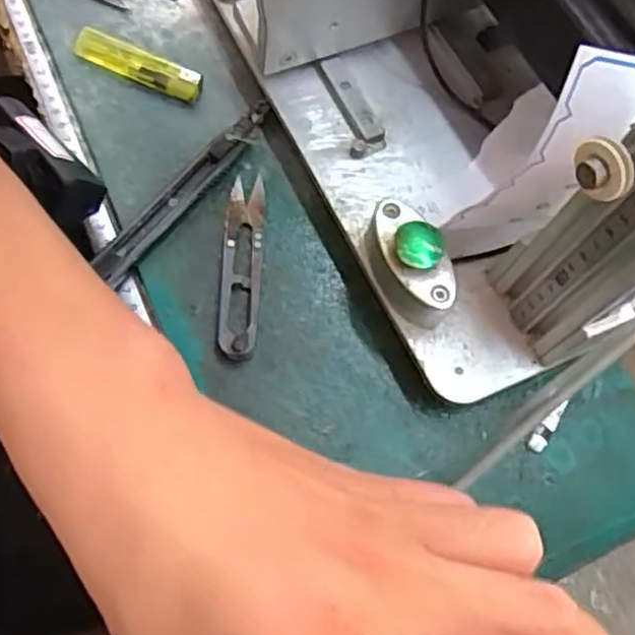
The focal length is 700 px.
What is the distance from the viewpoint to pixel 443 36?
397 mm

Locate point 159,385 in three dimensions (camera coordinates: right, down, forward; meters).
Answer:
(-0.048, 0.020, 0.208)

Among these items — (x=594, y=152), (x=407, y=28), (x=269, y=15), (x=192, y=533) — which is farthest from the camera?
(x=407, y=28)

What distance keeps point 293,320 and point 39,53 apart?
22.3cm

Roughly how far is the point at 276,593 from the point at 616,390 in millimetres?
235

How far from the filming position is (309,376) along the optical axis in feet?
1.133

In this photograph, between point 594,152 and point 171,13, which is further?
point 171,13

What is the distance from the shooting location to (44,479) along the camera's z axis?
198 mm

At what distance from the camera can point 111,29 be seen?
402 mm

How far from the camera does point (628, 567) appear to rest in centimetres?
33.3

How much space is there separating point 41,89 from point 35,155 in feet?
0.331

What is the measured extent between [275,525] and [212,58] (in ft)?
0.989

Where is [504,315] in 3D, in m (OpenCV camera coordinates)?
(0.086, -0.002, 0.345)

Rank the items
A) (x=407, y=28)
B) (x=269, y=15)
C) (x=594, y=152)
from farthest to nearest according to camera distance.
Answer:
(x=407, y=28), (x=269, y=15), (x=594, y=152)

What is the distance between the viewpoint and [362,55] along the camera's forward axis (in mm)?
386

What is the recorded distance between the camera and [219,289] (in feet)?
1.148

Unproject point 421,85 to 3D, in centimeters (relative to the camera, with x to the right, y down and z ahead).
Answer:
(5.6, -12.9, 38.8)

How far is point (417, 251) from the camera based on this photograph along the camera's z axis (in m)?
0.312

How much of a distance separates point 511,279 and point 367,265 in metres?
0.067

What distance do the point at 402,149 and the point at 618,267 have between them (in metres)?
0.143

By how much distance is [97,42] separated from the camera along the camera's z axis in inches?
15.18

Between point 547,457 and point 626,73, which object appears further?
point 547,457
